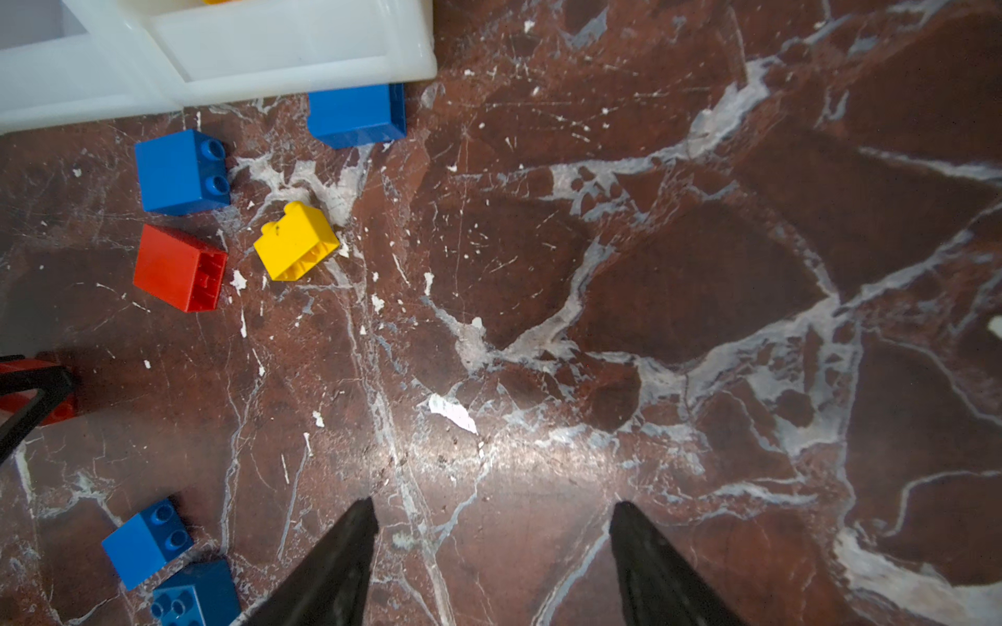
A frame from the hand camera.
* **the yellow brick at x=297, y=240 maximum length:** 0.035 m
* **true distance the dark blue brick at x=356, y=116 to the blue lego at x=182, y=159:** 0.096 m
